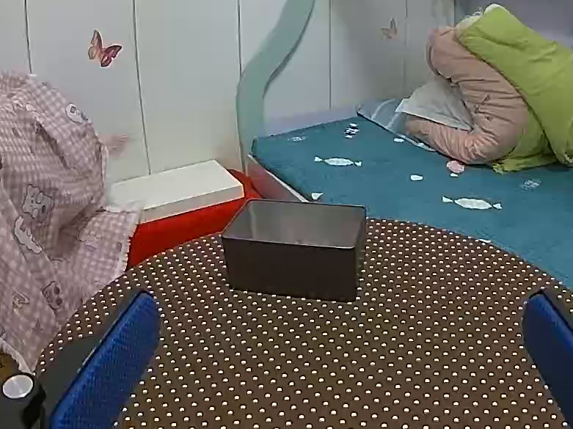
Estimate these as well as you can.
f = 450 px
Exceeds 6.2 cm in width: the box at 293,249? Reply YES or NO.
YES
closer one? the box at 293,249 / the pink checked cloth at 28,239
the box
